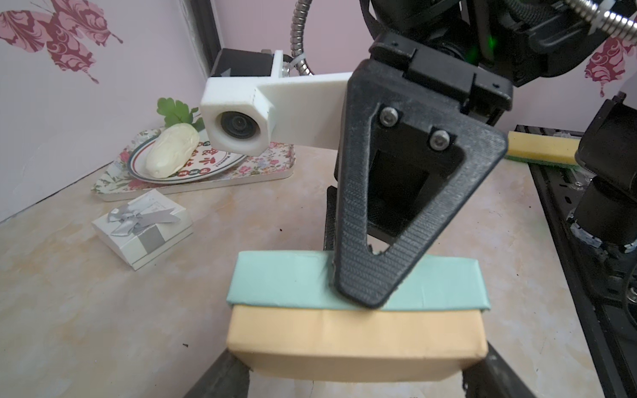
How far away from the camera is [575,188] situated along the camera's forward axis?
38.8 cm

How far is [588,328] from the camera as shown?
0.243 metres

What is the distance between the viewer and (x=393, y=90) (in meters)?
0.098

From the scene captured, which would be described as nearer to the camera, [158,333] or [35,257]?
[158,333]

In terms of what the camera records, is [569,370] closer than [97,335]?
Yes

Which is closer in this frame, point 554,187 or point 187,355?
point 187,355

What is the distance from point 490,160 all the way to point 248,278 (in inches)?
3.37

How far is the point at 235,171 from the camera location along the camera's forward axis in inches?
19.67

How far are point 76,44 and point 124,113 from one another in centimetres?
11.6

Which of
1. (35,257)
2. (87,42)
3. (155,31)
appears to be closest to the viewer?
(35,257)

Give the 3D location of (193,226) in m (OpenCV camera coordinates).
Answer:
(-0.162, 0.033, 0.403)

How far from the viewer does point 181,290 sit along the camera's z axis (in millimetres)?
323

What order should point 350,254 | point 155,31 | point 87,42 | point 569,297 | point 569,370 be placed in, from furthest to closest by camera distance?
1. point 155,31
2. point 87,42
3. point 569,297
4. point 569,370
5. point 350,254

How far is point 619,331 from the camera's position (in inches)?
9.30

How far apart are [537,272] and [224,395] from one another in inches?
13.64

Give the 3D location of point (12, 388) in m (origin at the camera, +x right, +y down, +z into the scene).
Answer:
(-0.240, 0.141, 0.262)

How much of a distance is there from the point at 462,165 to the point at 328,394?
212 mm

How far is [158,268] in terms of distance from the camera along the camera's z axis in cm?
34.9

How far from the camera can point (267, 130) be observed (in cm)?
14.9

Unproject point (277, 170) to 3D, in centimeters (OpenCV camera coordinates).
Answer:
(-6.5, -4.6, 49.7)

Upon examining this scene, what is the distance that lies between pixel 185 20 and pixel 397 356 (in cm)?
75.9

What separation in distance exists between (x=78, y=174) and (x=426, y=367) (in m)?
0.631

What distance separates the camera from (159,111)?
577 millimetres
